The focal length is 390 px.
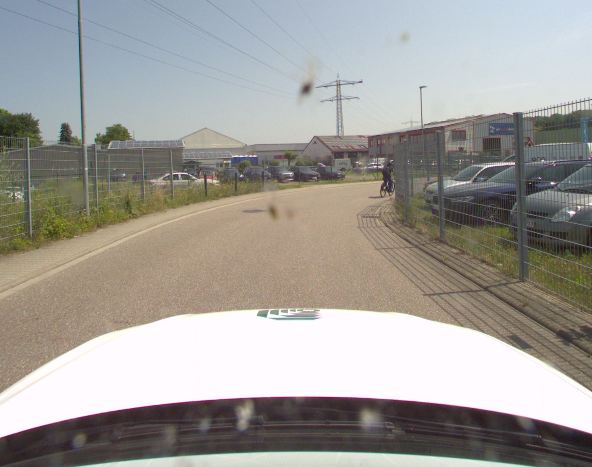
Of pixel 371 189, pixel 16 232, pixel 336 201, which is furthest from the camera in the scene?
pixel 371 189

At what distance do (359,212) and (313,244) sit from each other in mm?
5263

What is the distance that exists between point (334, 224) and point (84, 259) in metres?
5.73

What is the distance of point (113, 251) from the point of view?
23.3 ft

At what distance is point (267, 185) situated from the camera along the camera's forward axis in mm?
21260

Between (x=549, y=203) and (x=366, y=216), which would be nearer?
(x=549, y=203)

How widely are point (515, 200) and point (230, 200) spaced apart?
1284cm

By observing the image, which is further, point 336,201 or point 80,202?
point 336,201

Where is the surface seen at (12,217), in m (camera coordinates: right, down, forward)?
(-5.51, -0.29, 7.37)

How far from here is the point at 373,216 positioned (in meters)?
11.7

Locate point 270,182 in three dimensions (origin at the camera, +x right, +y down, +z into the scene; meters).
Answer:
(-1.49, -2.90, 21.80)

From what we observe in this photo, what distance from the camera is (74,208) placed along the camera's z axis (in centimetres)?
911

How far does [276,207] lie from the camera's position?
14.0 meters

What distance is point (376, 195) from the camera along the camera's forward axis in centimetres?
1880

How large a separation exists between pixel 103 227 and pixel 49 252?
2.67m

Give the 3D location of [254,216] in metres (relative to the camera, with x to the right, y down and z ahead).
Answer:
(-1.27, -0.54, 11.79)

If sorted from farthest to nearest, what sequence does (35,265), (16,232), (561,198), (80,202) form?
1. (80,202)
2. (16,232)
3. (35,265)
4. (561,198)

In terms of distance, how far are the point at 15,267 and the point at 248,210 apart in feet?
26.2

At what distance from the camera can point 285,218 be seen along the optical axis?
37.2 feet

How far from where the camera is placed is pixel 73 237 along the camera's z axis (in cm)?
819

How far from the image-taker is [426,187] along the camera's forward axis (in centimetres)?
817

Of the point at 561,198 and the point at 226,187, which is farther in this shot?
the point at 226,187

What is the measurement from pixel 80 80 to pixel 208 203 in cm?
724
